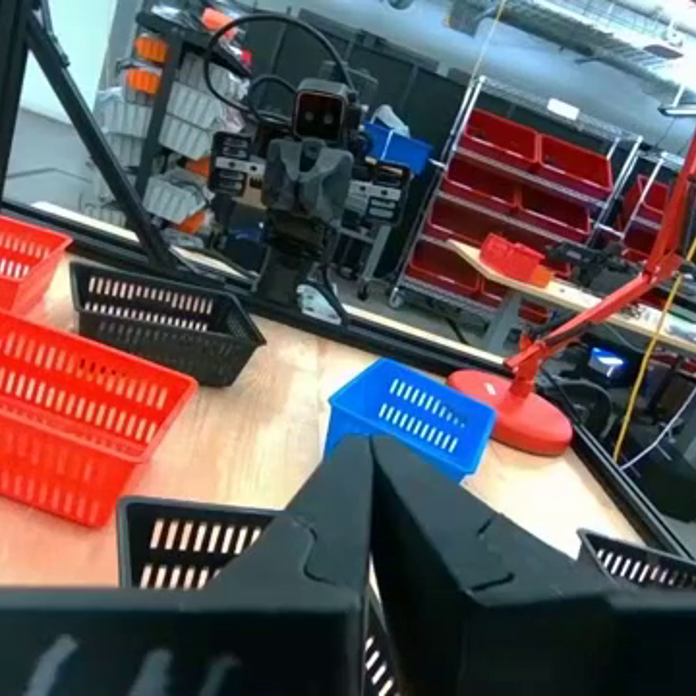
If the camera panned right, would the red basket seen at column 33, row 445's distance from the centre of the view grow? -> yes
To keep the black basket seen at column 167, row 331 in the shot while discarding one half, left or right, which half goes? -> right
